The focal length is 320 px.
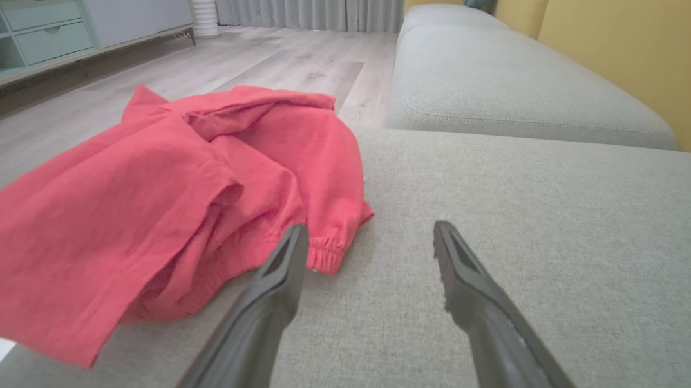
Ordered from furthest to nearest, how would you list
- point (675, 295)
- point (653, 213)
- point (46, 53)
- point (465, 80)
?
point (46, 53) > point (465, 80) > point (653, 213) > point (675, 295)

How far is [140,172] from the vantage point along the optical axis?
0.563 ft

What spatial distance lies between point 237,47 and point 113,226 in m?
2.984

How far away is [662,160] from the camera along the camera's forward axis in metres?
0.345

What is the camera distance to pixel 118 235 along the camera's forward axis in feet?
0.553

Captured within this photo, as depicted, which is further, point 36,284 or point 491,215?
point 491,215

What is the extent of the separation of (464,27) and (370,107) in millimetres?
533

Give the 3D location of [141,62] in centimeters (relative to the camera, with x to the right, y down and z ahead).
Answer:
(-144.2, -93.0, 232.2)

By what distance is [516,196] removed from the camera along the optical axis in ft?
0.926

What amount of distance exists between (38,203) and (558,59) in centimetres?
108.8

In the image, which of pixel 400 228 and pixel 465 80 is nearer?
pixel 400 228

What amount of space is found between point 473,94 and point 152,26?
2558 millimetres

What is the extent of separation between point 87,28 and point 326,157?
234.3cm

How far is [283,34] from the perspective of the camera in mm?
3285

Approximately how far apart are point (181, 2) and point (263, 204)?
3094 mm

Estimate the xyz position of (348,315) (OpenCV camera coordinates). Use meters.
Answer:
(0.002, 0.077, 0.197)

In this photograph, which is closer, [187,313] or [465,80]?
[187,313]

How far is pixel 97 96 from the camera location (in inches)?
68.11

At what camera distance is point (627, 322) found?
0.176m

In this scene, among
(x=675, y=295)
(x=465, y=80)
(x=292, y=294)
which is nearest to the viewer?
(x=292, y=294)

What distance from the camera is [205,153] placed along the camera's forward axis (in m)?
0.178

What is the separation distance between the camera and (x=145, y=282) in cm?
16.1

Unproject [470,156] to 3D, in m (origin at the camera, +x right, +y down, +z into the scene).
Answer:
(0.145, -0.043, 0.357)
